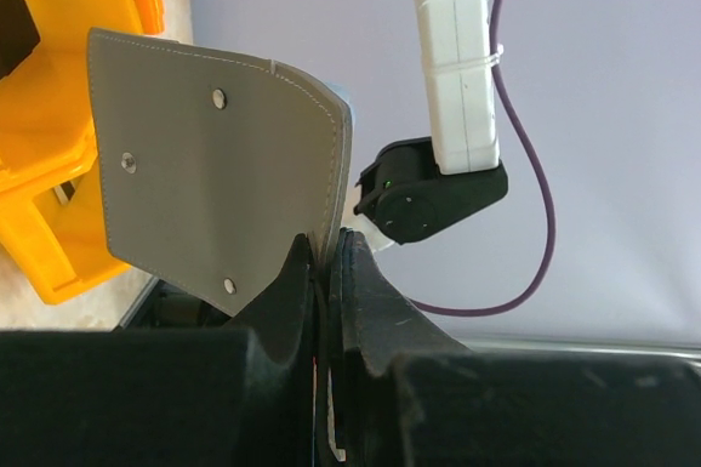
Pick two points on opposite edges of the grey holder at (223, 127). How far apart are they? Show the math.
Real size ~ 8.4 cm
Edge pixels: (187, 290), (228, 52)
Size in the image = sqrt((228 - 187)**2 + (290 - 52)**2) = 242 px
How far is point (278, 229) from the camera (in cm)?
15.0
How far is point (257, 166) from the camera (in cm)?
15.5
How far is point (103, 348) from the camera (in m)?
0.033
